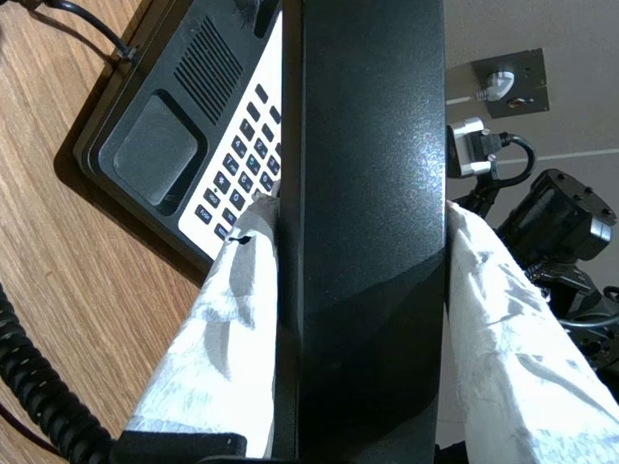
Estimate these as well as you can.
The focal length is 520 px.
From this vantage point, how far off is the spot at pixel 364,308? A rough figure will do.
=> 10 centimeters, roughly.
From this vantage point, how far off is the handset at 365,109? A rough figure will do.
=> 10 centimeters, roughly.
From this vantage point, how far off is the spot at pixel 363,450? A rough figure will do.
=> 10 centimeters, roughly.
